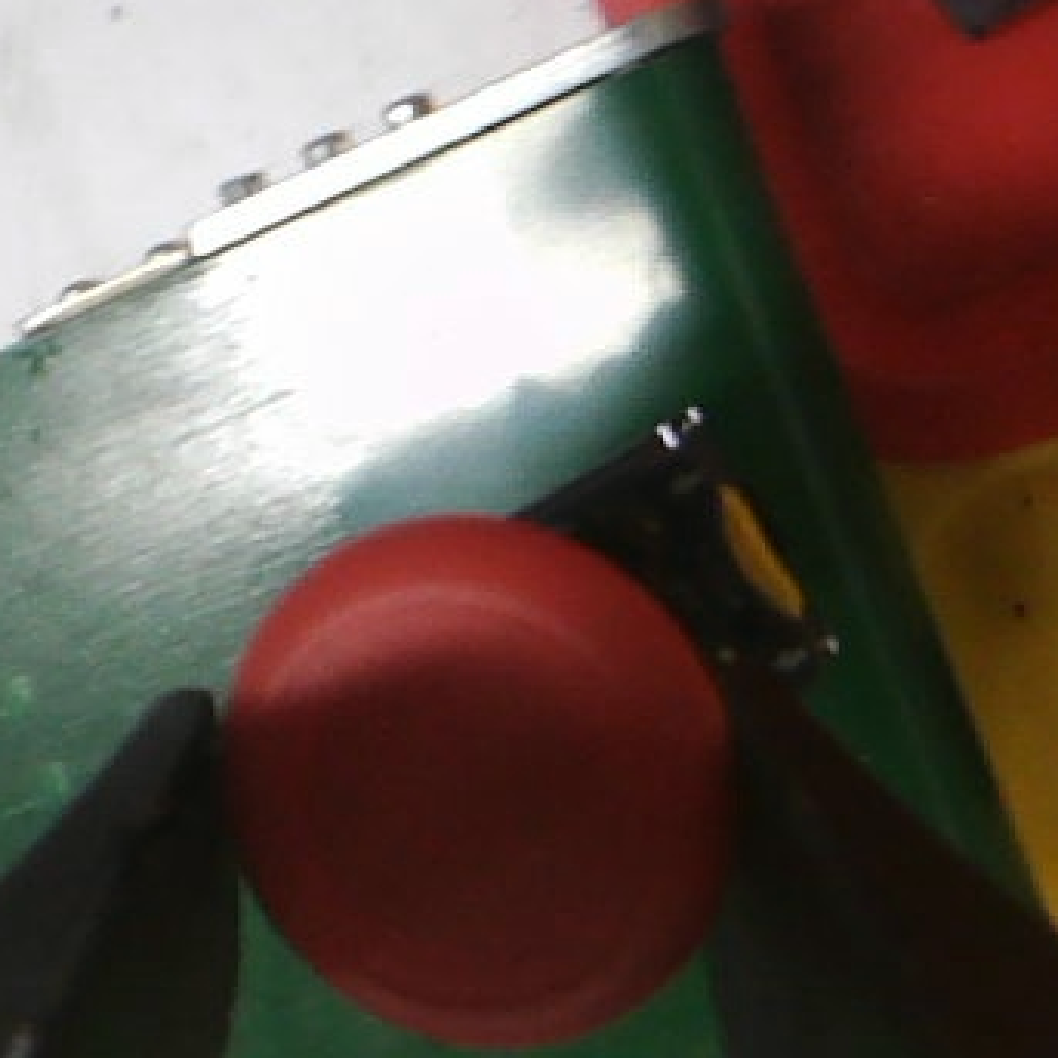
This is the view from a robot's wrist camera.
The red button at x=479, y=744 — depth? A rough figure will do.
Approx. 10 cm
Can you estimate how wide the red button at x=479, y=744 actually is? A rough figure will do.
Approx. 4 cm
